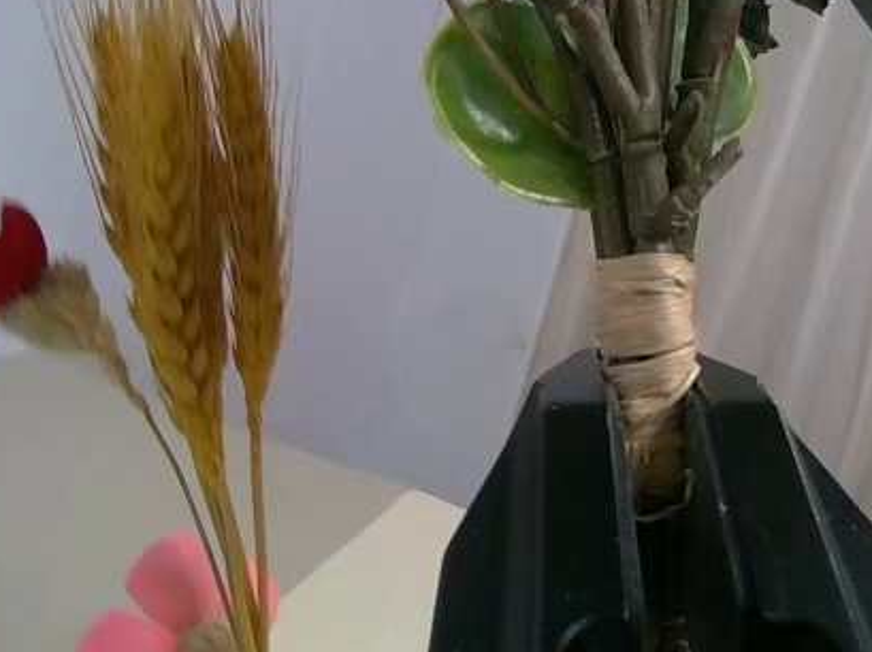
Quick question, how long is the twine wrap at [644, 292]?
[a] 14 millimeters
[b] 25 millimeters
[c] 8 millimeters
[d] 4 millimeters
[b] 25 millimeters
